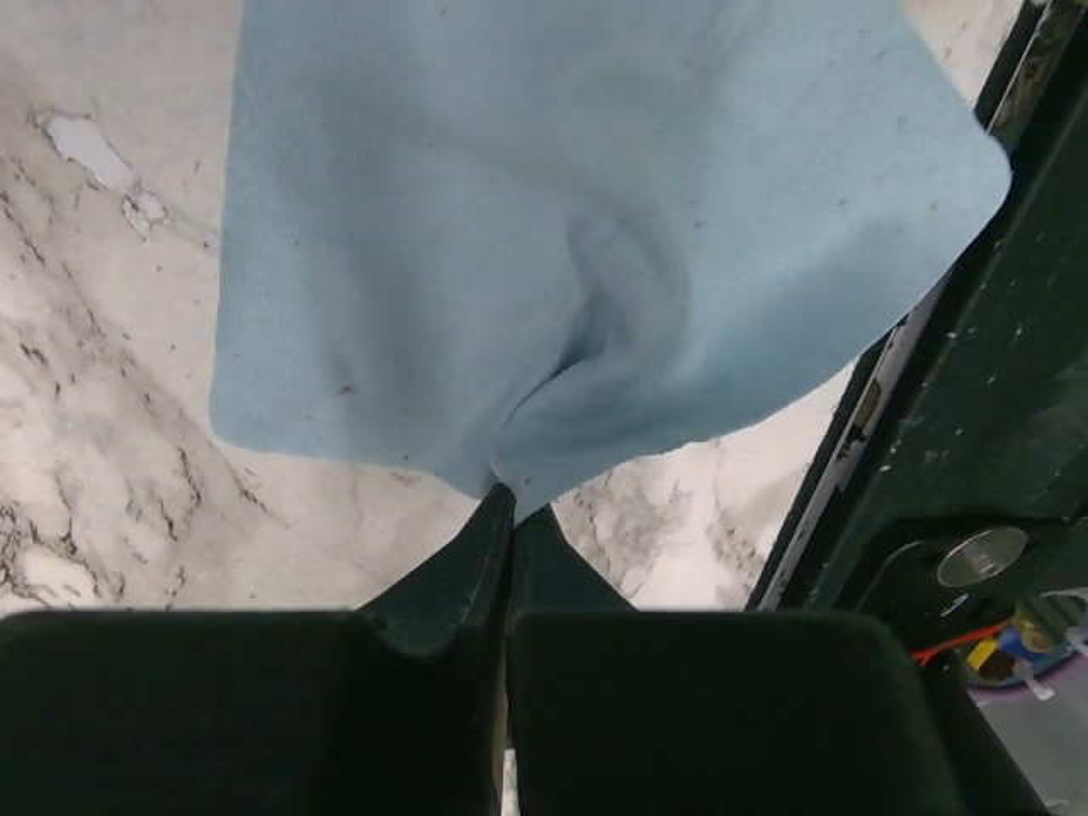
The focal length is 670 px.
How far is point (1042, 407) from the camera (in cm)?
18.6
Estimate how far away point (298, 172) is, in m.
0.110
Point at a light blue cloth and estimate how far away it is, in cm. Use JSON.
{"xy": [546, 242], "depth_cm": 12.7}
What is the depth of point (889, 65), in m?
0.116
